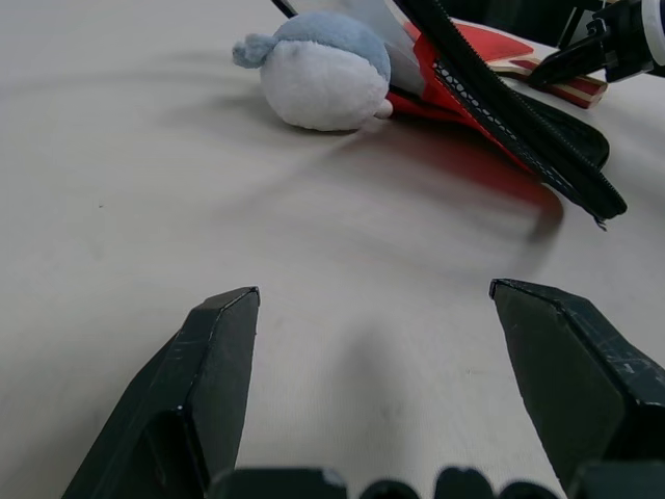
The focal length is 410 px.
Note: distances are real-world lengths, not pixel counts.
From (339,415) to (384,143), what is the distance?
17.8 cm

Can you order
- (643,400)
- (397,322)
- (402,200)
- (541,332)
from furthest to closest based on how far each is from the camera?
(402,200)
(397,322)
(541,332)
(643,400)

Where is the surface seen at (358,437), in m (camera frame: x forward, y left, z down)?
(0.115, -0.008, 0.052)

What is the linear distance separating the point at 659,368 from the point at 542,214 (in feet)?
0.569

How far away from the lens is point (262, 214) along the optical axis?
0.184 meters

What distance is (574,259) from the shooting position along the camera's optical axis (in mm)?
196

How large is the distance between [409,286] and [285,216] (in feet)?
0.210

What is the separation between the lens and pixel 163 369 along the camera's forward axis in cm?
6.6

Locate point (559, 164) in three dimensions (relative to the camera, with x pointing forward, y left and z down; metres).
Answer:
(0.166, -0.093, -0.036)

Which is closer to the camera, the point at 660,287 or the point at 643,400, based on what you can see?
the point at 643,400

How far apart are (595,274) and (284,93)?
180 mm

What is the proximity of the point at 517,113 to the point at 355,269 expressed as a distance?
0.294 feet

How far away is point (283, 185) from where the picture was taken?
20.6 cm

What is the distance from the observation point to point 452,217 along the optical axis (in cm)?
20.7

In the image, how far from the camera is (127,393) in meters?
0.063

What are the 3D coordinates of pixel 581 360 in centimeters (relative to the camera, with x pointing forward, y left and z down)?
(6.8, -4.2, 1.8)

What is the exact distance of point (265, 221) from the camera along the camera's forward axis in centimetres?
18.0

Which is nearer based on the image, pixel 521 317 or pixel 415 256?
pixel 521 317

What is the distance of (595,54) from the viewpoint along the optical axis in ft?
1.129

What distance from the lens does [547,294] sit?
0.271ft

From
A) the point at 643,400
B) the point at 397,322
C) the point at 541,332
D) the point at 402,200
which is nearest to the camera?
the point at 643,400

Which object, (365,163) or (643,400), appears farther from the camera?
(365,163)

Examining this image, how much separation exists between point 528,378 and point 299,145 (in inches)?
7.33
